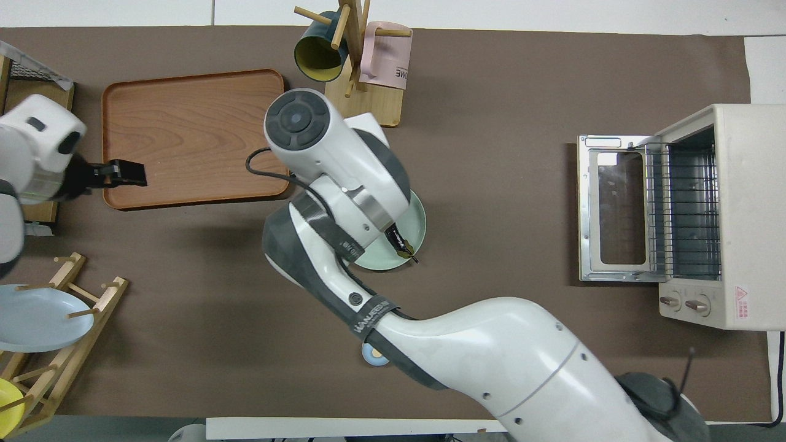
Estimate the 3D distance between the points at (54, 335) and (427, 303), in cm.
65.9
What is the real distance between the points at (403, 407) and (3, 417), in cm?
68.4
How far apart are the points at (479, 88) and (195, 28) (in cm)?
60.8
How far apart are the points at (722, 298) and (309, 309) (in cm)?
70.8
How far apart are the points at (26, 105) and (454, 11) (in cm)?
88.9
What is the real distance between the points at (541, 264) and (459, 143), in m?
0.298
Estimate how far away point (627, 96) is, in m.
0.879
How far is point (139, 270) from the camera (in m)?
0.842
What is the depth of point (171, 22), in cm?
88.7
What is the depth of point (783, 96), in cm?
87.9
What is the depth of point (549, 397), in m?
0.347
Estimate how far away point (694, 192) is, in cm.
83.5
